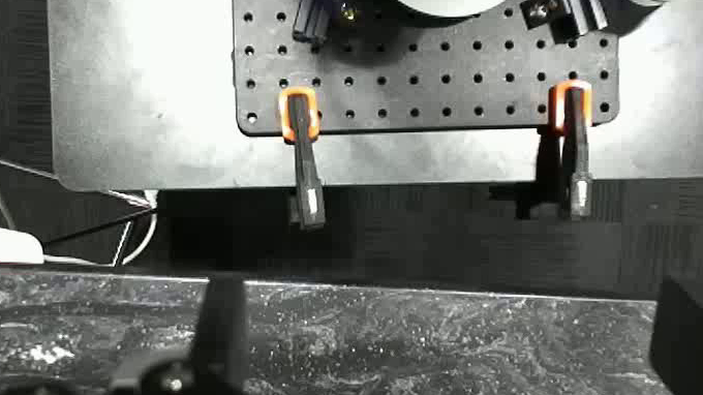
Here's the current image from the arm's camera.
Q: Judging by depth only, is the spot at (x=57, y=123) nearer to the viewer than the spot at (x=310, y=243)? (Y/N)
A: Y
Q: The spot at (x=176, y=201) — depth, in m?
A: 1.487 m
Q: The spot at (x=581, y=18) vs the spot at (x=181, y=340): is the first one nearer the camera? (Y/N)
A: N
Q: Please estimate how far the spot at (x=29, y=142) lies from the spot at (x=74, y=300). (Unit: m)
A: 1.073 m
